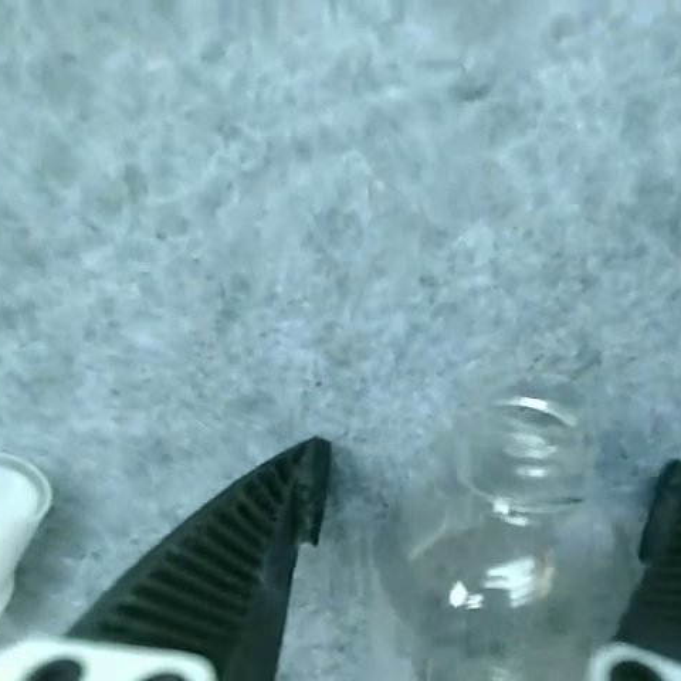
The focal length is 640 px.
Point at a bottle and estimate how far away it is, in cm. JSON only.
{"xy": [505, 575], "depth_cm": 11.9}
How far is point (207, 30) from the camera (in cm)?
9.1
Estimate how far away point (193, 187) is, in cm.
9.9
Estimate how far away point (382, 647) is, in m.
0.136
